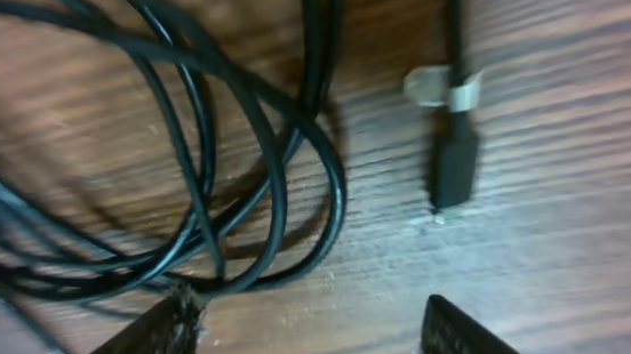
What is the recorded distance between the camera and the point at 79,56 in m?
0.108

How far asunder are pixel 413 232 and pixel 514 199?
32 millimetres

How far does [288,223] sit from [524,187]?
7.3 centimetres

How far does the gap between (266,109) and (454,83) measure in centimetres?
5.1

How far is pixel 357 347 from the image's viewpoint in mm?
152

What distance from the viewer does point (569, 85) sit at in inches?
3.64

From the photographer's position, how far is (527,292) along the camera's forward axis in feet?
0.413

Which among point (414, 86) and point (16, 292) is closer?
point (414, 86)

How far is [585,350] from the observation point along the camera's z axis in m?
0.135

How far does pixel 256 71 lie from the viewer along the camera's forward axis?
0.336 feet

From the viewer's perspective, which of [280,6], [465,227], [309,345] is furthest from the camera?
[309,345]

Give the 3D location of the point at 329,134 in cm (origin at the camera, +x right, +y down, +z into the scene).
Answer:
(0.4, -1.2, 10.8)

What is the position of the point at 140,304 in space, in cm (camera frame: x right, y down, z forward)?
(-7.5, 5.5, 15.8)

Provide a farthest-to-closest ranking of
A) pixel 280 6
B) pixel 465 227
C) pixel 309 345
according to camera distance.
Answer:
pixel 309 345
pixel 465 227
pixel 280 6

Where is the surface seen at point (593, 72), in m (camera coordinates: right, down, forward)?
(0.068, -0.026, 0.090)

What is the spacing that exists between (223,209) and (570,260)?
115 mm

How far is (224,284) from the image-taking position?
0.140 meters

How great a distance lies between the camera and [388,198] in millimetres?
116

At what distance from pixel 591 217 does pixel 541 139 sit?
32 millimetres

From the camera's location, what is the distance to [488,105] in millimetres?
98

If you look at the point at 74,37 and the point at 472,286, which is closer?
the point at 74,37

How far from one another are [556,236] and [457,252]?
0.029 meters
